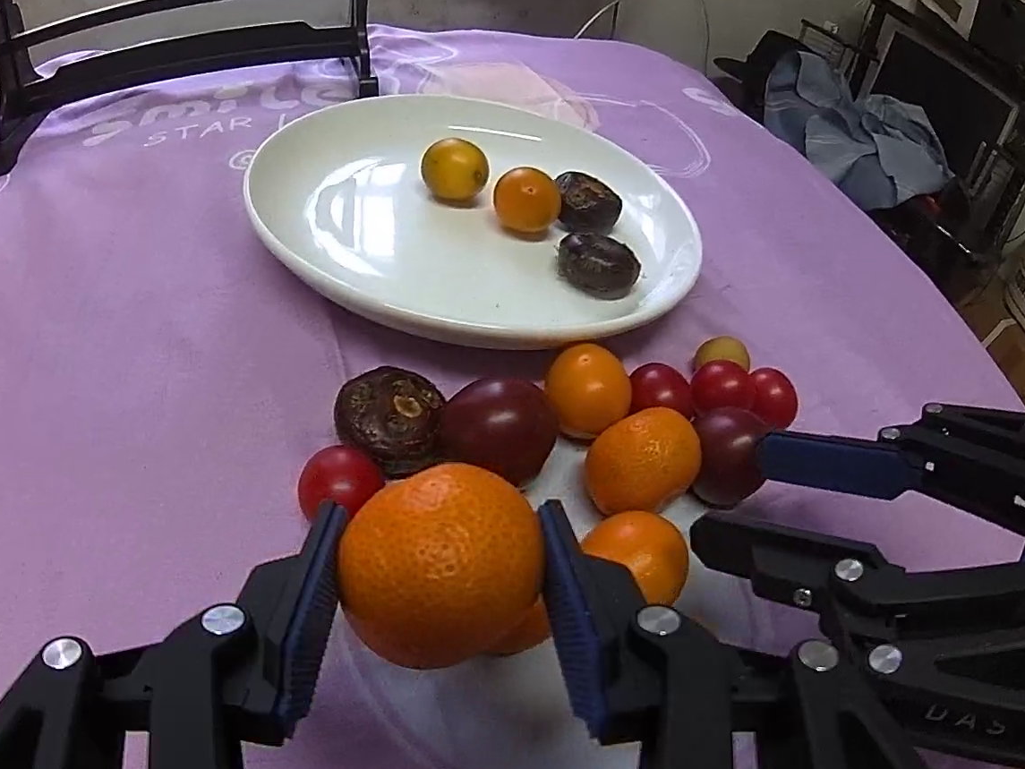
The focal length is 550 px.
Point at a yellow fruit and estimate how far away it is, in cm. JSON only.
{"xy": [454, 165], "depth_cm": 29.1}
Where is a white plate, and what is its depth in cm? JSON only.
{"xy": [339, 201], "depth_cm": 30.3}
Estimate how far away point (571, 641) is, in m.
0.084
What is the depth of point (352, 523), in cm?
10.6
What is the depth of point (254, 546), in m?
0.177
